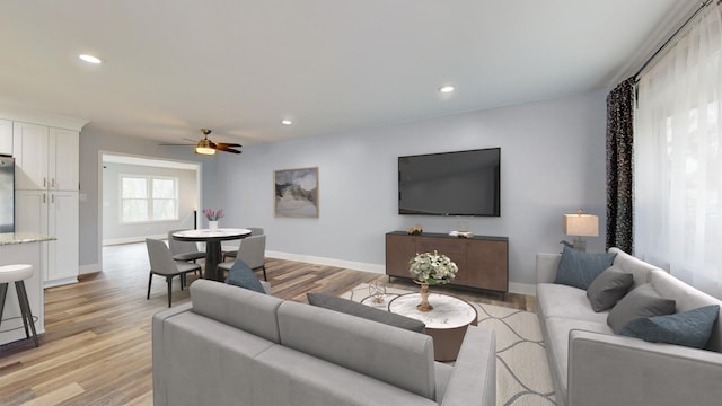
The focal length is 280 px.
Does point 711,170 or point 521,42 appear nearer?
point 711,170

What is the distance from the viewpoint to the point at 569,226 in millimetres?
3105

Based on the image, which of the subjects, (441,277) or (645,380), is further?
(441,277)

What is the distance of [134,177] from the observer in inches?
337

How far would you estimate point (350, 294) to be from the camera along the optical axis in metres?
3.78

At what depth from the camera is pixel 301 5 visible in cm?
184

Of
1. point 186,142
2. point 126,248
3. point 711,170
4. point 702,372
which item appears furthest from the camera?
point 126,248

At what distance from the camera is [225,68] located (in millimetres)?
2703

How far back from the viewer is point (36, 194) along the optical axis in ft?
13.6

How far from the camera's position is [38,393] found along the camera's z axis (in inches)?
74.5

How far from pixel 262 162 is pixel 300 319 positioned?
561 cm

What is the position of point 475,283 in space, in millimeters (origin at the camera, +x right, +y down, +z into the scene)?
(1493, 1052, 3713)

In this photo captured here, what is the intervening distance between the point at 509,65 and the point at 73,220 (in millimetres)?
6415

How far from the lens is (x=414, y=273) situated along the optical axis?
2.48 meters

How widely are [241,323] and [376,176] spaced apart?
3.75m

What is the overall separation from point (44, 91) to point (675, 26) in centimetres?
609

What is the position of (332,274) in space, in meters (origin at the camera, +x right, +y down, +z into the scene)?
(-0.49, 1.21, 4.81)

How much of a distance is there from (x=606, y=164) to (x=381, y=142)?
3001 mm

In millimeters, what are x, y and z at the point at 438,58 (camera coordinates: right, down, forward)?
(692, -1299, 2551)

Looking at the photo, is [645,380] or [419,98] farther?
[419,98]

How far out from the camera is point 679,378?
3.72ft

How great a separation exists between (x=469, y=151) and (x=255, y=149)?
459 cm

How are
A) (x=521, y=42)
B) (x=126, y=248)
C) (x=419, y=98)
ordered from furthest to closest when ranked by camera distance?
(x=126, y=248)
(x=419, y=98)
(x=521, y=42)
